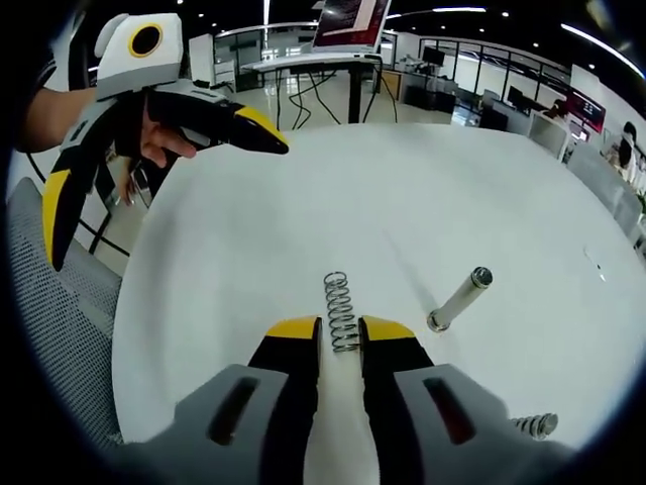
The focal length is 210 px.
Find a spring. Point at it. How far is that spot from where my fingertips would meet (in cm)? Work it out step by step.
Where the fingertips would meet: pixel (338, 330), depth ≈ 12.5 cm
Spring: pixel (341, 322), depth ≈ 12.5 cm
Forward = object depth - fingertip depth = 12.5 - 12.5 = 0.0 cm
Right of the fingertips ≈ 0.2 cm
Down from the fingertips ≈ -0.6 cm
Straight-line distance = √(forward² + right² + down²) = √(0.0² + 0.2² + (-0.6)²) = 0.6 cm
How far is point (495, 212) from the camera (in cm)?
22.0
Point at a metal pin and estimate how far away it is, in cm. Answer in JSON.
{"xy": [440, 318], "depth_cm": 11.5}
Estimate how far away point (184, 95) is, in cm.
10.2
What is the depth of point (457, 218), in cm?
20.6
